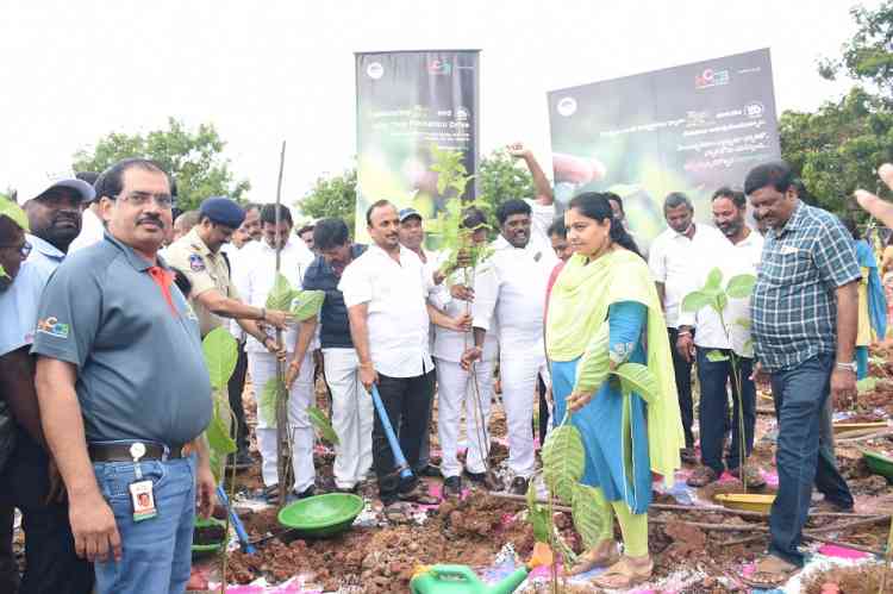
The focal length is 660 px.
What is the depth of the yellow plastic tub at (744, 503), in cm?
370.3
